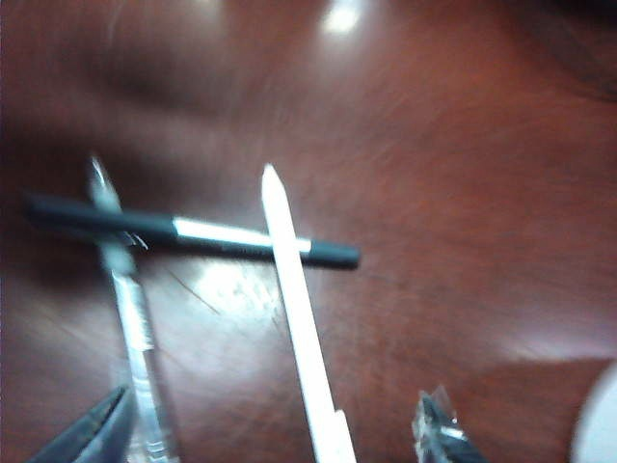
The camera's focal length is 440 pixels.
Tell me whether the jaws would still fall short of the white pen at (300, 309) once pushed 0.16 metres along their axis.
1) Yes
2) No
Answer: 2)
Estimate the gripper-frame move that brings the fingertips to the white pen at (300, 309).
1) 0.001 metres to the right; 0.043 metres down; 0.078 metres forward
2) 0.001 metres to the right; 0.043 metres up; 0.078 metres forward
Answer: 1)
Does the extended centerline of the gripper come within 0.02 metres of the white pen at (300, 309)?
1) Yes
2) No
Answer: 2)
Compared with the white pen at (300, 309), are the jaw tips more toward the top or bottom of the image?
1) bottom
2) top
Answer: 1)
